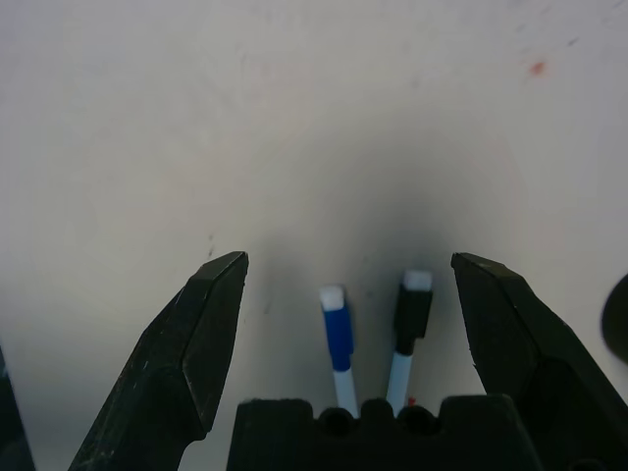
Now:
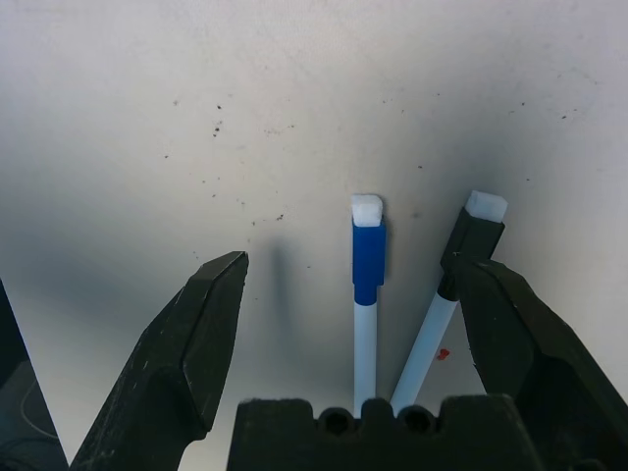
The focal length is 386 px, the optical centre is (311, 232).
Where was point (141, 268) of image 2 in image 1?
hidden
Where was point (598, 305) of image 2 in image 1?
hidden
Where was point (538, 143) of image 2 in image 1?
[442, 232]
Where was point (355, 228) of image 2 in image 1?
[325, 312]
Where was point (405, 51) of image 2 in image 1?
[340, 185]
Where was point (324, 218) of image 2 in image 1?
[299, 308]
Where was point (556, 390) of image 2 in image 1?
on the gripper
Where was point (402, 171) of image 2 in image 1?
[352, 265]
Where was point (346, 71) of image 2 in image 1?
[301, 202]
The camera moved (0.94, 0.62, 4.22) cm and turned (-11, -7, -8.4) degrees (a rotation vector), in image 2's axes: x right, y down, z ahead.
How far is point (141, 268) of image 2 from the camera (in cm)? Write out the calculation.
Same point in image 1: hidden, so can't triangulate
Depth: about 15.6 cm
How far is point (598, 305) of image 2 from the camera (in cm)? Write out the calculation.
Same point in image 1: hidden, so can't triangulate
Depth: about 14.8 cm
